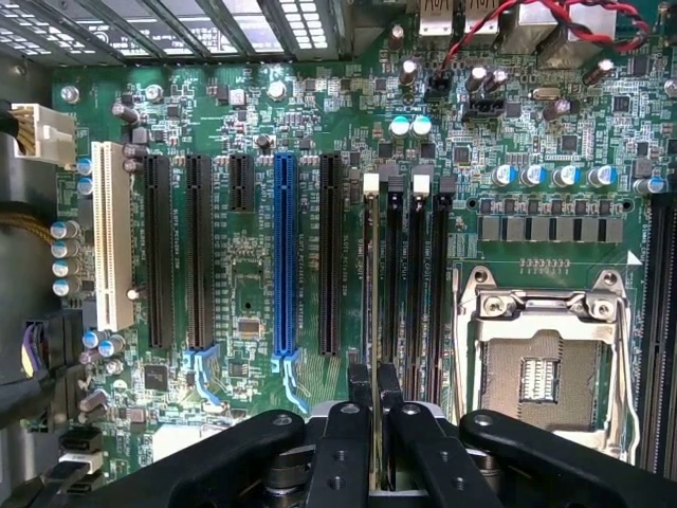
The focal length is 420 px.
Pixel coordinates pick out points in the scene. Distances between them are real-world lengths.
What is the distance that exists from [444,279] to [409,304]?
0.74 inches

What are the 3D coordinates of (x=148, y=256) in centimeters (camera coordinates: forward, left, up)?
(19.3, 8.8, 0.1)

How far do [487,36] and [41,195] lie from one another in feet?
0.699

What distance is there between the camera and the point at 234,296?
19.8cm

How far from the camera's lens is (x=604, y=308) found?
17.9cm

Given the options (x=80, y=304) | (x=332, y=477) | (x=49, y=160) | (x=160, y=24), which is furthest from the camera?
(x=80, y=304)

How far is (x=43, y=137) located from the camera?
0.177 m

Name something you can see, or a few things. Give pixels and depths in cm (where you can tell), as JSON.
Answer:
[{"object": "ram", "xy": [373, 307]}, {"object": "white latch", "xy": [371, 182], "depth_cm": 17.0}, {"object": "empty CPU socket", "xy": [541, 372], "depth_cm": 18.6}]

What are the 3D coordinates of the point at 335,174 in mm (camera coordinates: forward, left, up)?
(183, 1, 37)

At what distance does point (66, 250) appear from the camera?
19.4 cm

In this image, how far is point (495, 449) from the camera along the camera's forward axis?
0.096 metres

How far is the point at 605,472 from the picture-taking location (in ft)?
0.261

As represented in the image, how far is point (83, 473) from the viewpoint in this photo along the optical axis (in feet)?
0.661

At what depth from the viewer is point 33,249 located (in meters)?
0.193

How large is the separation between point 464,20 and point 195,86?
0.122 m

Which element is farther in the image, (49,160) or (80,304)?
(80,304)

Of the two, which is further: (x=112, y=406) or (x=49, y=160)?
(x=112, y=406)

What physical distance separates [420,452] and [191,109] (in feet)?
0.572
